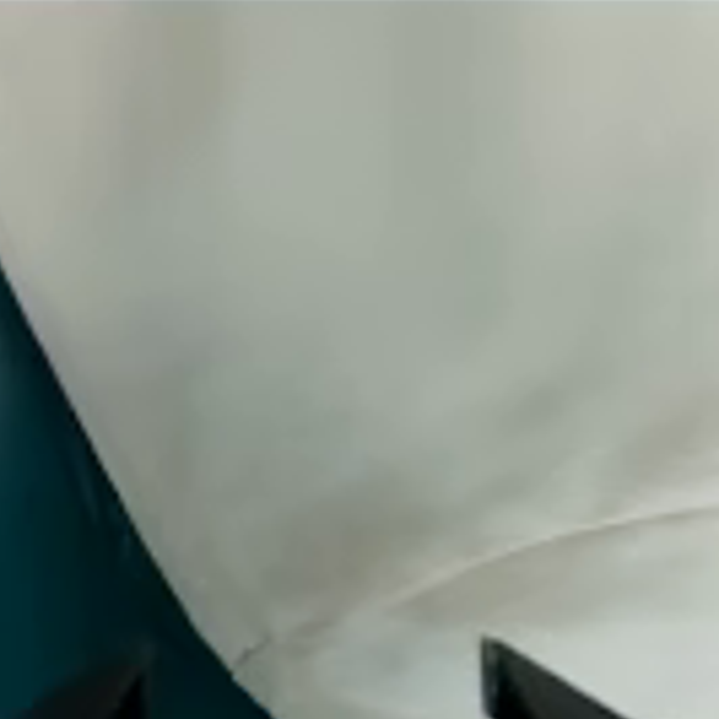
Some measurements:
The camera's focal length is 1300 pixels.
From the lens, the spot at pixel <483, 100> is about 0.192 m away.
The spot at pixel <348, 148> lies at roughly 0.190 m from the camera.
In this photo, of the spot at pixel <251, 564> and the spot at pixel <8, 62>, the one closer to the camera is the spot at pixel <8, 62>.
The spot at pixel <483, 100> and the spot at pixel <116, 327> are 0.063 m apart.
